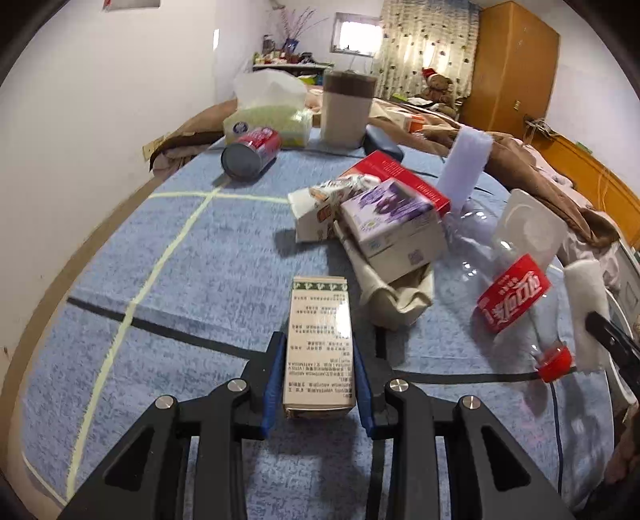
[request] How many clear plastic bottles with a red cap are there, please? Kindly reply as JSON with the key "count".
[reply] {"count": 1}
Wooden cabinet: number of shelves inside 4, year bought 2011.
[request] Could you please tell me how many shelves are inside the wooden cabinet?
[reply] The wooden cabinet has 4 shelves inside.
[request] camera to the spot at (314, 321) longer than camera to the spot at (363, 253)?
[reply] No.
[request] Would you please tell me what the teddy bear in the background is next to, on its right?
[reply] The teddy bear is next to a tall wooden cabinet.
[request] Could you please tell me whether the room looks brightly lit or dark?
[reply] The room looks brightly lit.
